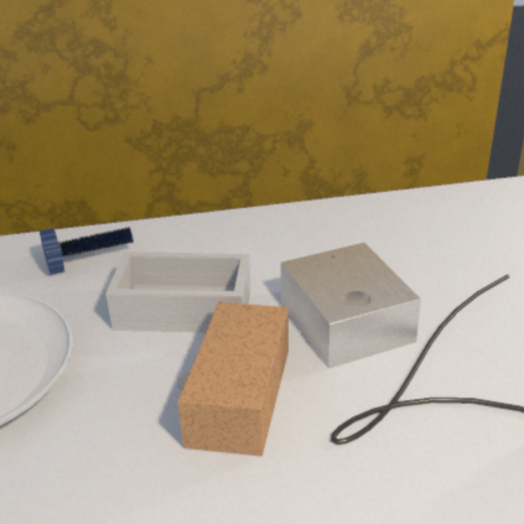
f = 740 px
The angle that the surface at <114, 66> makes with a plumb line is 0°.
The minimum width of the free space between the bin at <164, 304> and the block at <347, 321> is 0.034 m.
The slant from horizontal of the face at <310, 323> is 90°.
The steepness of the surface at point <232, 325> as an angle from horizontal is 0°.
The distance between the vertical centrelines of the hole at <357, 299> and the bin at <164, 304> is 0.179 m.
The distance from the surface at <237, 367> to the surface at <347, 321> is 0.114 m.
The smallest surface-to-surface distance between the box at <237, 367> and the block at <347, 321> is 0.023 m.
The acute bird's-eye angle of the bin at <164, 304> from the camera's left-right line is 5°.
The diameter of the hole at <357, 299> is 0.026 m.
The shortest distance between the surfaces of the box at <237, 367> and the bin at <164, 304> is 0.020 m.
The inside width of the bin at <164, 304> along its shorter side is 0.059 m.
